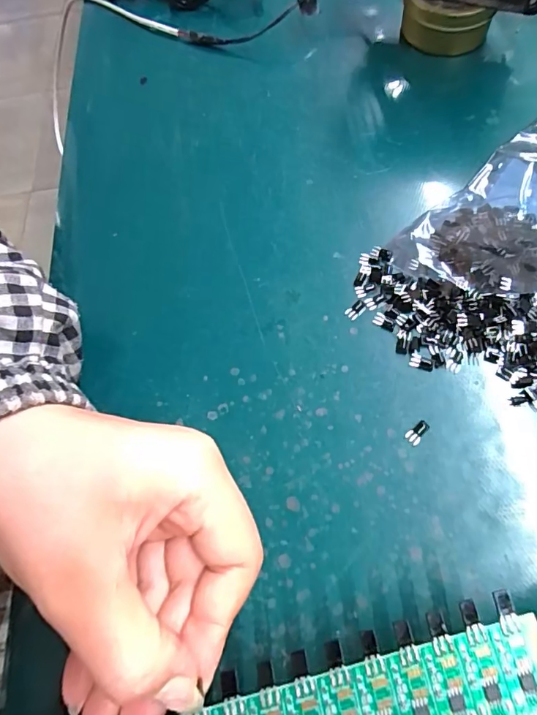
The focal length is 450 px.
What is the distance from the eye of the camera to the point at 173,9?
0.336 meters

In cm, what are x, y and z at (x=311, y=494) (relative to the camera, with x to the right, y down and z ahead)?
(2.1, 6.0, 21.6)

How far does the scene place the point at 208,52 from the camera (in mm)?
316

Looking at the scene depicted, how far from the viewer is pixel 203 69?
311mm

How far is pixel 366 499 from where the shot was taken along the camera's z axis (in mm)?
211

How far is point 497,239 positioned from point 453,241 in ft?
0.076

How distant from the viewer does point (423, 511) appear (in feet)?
0.677

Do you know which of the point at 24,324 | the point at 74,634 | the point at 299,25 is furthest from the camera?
the point at 299,25

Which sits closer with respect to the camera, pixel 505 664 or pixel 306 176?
pixel 505 664

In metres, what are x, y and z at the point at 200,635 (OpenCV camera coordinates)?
(-0.021, 0.092, 0.172)

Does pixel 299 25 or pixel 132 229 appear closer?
pixel 132 229

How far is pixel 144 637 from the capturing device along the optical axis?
15.5cm

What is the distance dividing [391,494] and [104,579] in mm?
120

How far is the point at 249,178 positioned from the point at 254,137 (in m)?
0.035

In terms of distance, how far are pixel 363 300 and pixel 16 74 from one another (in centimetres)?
191.9

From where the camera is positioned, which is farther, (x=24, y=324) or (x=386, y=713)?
(x=24, y=324)

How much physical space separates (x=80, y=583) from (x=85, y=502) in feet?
0.072

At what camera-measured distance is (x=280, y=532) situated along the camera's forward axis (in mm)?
214

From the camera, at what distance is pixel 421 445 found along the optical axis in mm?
214

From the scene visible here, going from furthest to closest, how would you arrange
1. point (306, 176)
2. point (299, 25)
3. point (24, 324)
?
point (299, 25)
point (306, 176)
point (24, 324)

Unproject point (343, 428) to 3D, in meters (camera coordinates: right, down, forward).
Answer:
(0.038, 0.032, 0.222)

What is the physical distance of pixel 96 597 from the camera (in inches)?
5.96

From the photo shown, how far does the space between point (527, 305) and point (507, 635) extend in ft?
0.465
